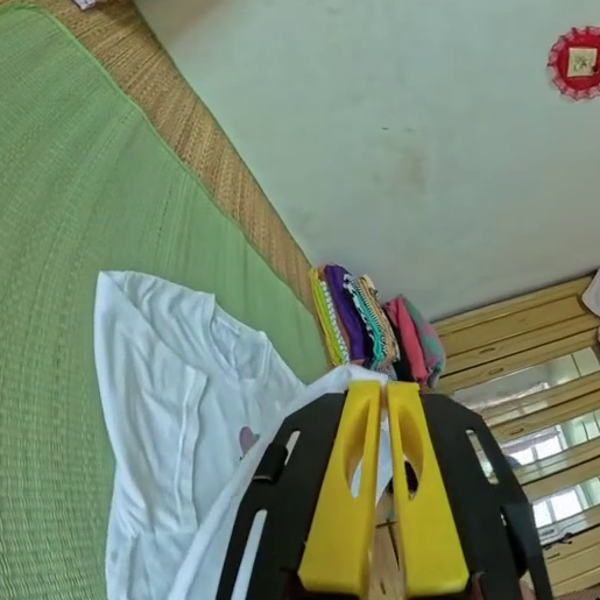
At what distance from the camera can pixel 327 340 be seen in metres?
1.242

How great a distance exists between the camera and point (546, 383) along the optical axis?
59.41 inches

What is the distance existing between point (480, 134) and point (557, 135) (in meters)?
0.323

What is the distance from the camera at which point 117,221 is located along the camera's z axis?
43.9 cm

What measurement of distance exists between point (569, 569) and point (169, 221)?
2.310m

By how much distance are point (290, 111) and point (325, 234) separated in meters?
0.522

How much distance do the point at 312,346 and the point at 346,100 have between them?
74.5 centimetres

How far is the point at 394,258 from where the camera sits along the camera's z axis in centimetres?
146.9

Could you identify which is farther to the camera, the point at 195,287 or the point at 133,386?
the point at 195,287

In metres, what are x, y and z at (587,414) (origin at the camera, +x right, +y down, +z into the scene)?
(1.662, 0.573, 1.322)

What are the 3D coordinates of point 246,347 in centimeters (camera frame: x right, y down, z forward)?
(-10.4, 8.7, 63.1)

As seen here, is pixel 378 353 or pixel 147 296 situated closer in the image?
pixel 147 296

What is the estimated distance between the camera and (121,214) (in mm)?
451

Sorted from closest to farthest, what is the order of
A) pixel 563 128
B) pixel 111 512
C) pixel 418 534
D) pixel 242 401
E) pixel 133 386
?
pixel 418 534, pixel 111 512, pixel 133 386, pixel 242 401, pixel 563 128

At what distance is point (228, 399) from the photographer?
50.9cm

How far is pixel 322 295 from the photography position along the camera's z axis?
1.313 metres

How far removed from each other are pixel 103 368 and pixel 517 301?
2.172 metres

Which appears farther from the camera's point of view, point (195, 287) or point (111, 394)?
point (195, 287)

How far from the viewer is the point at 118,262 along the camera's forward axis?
41.9cm

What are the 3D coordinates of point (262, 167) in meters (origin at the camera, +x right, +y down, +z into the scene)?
(-0.128, -0.417, 1.028)

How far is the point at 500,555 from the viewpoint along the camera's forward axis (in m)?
0.044

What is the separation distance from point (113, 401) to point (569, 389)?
2.120 m

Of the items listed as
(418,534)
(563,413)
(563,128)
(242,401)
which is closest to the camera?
(418,534)
